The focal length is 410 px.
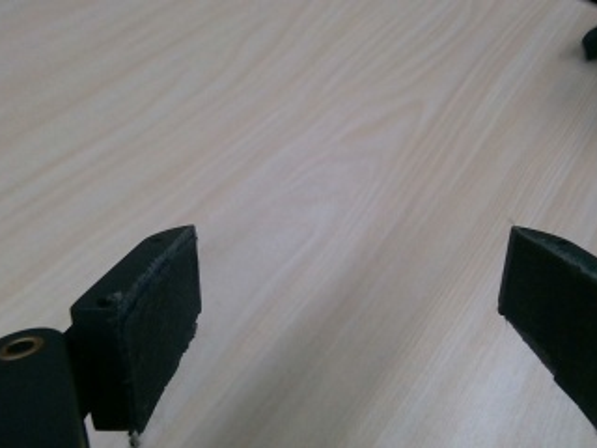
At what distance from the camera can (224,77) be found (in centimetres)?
28.1

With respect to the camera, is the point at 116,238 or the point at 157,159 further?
the point at 157,159

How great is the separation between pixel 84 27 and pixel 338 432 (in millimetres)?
318

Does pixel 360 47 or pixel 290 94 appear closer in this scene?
pixel 290 94

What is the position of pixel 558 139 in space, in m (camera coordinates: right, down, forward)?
(0.178, -0.058, 0.268)

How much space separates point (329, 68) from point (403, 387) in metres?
0.22

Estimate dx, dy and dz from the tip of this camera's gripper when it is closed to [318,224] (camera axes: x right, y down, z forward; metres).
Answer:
(-0.003, -0.007, 0.112)

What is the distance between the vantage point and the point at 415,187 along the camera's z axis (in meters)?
0.24

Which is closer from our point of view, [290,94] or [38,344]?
[38,344]

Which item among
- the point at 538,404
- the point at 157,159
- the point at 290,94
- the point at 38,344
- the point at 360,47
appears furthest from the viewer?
the point at 360,47

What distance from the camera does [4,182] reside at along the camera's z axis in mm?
231

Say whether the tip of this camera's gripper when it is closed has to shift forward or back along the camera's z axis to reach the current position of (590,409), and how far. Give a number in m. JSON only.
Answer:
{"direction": "back", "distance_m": 0.043}

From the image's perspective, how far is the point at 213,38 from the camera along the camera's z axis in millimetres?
302

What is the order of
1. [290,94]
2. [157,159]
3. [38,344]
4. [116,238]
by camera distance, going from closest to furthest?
[38,344] → [116,238] → [157,159] → [290,94]

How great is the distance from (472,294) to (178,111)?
0.683 feet

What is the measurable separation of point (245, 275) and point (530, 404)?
0.488ft

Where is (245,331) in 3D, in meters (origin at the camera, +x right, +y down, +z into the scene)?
(-0.025, 0.051, 0.194)

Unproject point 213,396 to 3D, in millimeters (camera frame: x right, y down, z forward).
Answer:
(-37, 76, 180)

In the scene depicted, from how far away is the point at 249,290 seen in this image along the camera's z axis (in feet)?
0.67

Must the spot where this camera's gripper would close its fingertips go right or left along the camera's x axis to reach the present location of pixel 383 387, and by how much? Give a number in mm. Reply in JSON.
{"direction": "right", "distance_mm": 25}

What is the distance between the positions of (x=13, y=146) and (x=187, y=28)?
0.477 ft

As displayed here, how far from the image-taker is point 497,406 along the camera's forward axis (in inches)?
7.14

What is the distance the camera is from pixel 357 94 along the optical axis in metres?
0.28

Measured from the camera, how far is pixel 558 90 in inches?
11.55

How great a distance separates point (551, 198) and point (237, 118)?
0.20 metres

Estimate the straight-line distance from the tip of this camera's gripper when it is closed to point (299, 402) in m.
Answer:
0.10

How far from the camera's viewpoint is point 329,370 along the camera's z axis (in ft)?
0.61
